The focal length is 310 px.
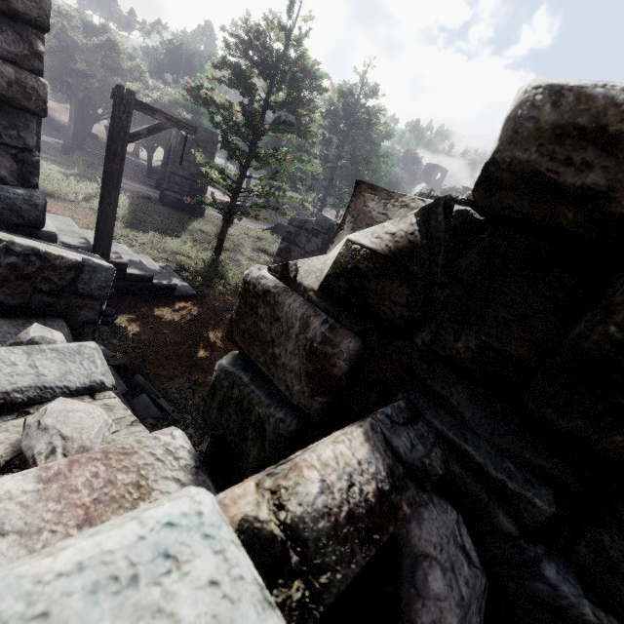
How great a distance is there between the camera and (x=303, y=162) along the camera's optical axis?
1222cm

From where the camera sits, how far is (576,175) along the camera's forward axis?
26.4 inches

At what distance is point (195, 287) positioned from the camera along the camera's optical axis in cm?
1084

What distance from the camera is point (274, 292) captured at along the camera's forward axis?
1.37m

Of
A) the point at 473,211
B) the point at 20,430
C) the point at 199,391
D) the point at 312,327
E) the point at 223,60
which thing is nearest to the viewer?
the point at 473,211

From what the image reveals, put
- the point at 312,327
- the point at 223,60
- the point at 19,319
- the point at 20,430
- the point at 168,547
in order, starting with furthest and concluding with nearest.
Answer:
the point at 223,60
the point at 19,319
the point at 20,430
the point at 312,327
the point at 168,547

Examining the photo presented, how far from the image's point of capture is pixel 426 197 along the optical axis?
197cm

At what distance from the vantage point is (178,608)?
1.12 feet

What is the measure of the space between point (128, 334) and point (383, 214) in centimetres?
736

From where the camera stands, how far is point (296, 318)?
1.29 meters

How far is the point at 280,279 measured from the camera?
4.62 feet

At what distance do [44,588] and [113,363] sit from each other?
658cm

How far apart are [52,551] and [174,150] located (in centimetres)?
2264

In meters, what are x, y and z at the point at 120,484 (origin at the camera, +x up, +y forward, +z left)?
(-0.70, 1.28, 0.78)

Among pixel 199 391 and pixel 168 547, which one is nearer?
pixel 168 547

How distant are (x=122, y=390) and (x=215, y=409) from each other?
15.9 feet

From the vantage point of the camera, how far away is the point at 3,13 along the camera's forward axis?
144 inches

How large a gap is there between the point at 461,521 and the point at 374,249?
827 mm

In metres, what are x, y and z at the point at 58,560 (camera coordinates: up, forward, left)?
(-0.27, 0.34, 0.28)

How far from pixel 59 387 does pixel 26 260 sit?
2.06m

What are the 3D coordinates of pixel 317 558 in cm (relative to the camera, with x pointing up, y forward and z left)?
(-39, 50, -1)

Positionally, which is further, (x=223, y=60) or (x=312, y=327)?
(x=223, y=60)

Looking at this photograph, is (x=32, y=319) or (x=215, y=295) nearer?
(x=32, y=319)
